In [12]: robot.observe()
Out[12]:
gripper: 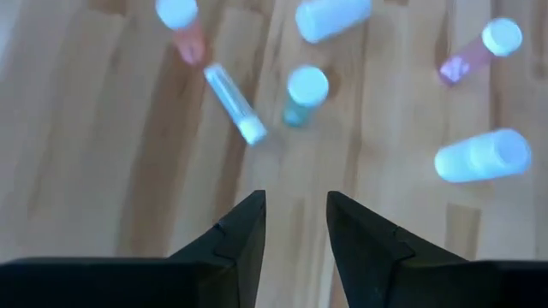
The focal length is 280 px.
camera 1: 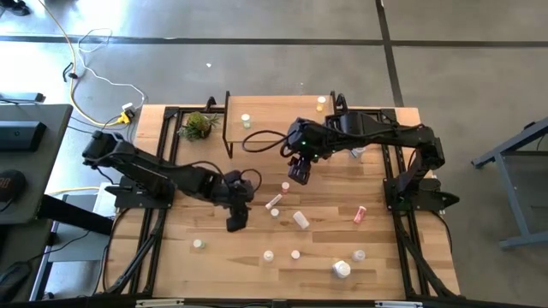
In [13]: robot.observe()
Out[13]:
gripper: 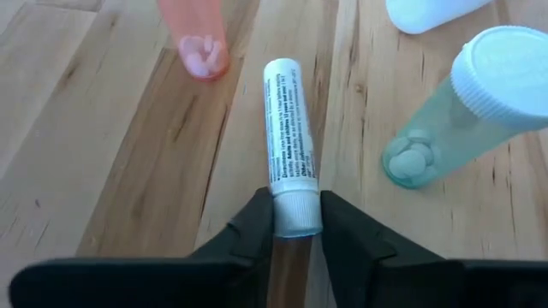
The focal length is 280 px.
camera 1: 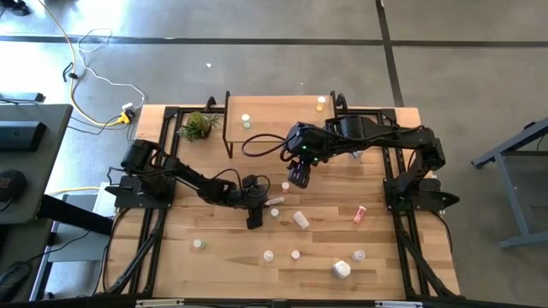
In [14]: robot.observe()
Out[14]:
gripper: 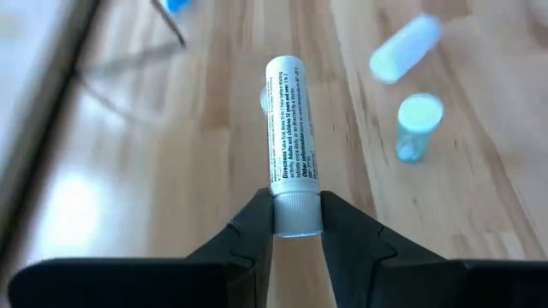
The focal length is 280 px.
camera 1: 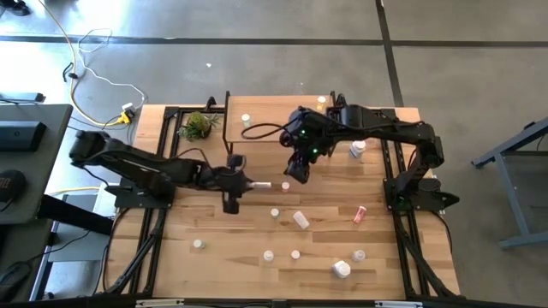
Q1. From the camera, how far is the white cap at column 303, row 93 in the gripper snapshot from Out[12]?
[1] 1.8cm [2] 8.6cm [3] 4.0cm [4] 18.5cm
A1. [4] 18.5cm

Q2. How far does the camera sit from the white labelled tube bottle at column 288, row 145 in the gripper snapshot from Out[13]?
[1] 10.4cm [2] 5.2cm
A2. [1] 10.4cm

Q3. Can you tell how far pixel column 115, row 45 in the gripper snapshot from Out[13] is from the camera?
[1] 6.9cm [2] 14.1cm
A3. [2] 14.1cm

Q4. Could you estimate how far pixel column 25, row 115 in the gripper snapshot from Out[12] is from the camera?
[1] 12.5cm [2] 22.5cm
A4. [2] 22.5cm

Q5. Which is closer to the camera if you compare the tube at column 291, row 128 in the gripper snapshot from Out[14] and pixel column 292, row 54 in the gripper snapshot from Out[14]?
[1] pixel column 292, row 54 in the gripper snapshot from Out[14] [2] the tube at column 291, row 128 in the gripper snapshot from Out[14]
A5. [2] the tube at column 291, row 128 in the gripper snapshot from Out[14]

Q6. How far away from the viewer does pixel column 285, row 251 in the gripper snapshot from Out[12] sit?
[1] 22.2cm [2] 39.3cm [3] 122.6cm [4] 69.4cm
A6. [1] 22.2cm

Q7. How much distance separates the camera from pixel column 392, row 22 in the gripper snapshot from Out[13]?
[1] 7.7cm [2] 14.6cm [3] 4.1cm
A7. [2] 14.6cm

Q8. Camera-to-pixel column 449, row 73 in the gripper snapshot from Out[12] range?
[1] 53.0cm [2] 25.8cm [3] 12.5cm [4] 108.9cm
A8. [2] 25.8cm

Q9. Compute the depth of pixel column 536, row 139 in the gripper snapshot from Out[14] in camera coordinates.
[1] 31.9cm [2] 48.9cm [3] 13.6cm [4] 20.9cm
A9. [4] 20.9cm

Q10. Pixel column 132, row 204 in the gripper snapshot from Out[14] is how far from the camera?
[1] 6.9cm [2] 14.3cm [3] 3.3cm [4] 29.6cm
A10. [4] 29.6cm

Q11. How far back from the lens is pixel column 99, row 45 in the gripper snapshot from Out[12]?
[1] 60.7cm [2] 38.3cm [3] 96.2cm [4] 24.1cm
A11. [4] 24.1cm

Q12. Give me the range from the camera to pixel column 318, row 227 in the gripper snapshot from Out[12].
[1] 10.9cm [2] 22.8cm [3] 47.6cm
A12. [2] 22.8cm

